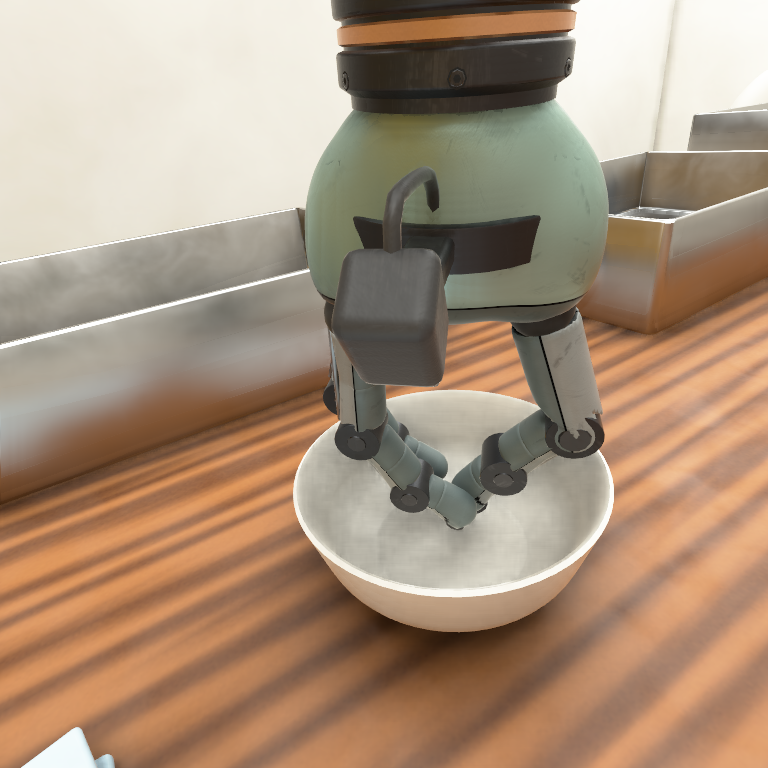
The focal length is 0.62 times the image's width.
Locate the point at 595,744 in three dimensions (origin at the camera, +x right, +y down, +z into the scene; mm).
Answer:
(65, 110, 151)

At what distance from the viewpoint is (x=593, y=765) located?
0.146 meters

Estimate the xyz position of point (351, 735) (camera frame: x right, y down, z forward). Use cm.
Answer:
(-1.1, 11.4, 15.9)

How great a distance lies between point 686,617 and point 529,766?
0.083 metres

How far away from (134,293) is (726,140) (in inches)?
35.17

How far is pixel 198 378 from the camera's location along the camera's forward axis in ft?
1.033

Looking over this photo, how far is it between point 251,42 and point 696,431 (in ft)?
4.184

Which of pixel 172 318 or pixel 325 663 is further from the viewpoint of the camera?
pixel 172 318

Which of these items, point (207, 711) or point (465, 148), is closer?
point (465, 148)

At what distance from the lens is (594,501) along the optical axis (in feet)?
0.612

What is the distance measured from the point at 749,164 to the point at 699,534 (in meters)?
0.655

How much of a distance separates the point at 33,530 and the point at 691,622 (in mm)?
310

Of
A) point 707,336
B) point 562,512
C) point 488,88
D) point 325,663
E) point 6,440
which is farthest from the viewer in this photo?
point 707,336

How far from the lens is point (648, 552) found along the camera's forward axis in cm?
21.1

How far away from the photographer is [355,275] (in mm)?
85

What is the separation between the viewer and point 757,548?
20.7cm

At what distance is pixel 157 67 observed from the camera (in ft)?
3.457

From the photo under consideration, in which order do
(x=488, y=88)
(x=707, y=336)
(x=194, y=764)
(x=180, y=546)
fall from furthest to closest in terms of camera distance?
(x=707, y=336) → (x=180, y=546) → (x=194, y=764) → (x=488, y=88)

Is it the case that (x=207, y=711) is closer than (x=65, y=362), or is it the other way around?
(x=207, y=711)

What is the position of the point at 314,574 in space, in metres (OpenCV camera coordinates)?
(-0.031, 0.084, 0.218)

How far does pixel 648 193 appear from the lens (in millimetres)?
767

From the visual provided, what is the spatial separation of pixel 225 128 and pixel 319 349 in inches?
41.40

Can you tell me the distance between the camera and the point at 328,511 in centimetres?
21.6
